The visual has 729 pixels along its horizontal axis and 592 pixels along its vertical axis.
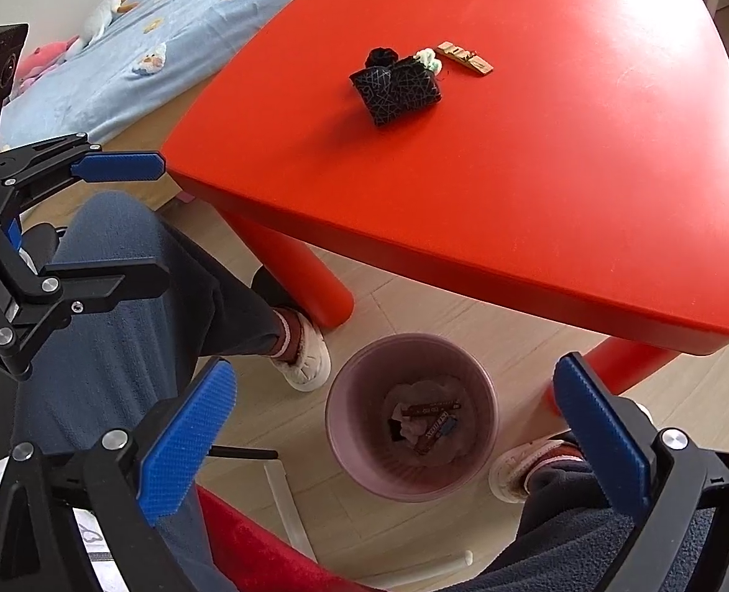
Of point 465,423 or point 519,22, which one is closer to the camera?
point 519,22

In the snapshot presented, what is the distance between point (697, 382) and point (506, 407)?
382 millimetres

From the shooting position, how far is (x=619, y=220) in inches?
7.16

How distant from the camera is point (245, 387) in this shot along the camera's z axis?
74.5cm

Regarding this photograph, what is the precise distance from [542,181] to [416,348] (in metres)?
0.326

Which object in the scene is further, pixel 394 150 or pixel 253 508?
pixel 253 508

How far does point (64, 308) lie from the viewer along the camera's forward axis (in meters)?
0.110

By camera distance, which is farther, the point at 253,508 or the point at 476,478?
the point at 253,508

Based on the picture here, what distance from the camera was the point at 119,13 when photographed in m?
0.988

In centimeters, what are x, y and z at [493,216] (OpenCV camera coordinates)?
(7.3, -4.5, 20.6)

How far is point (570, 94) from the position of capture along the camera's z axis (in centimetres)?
22.1

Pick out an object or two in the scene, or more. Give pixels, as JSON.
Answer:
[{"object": "red chair seat", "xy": [268, 552]}]

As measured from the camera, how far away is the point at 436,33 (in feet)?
0.932

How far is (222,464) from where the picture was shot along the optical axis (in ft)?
2.293

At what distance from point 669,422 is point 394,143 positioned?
2.172ft

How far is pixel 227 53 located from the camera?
0.600m

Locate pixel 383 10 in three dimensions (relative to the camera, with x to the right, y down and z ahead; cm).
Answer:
(1.5, -30.1, 32.4)

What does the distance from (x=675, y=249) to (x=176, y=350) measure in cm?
40.7
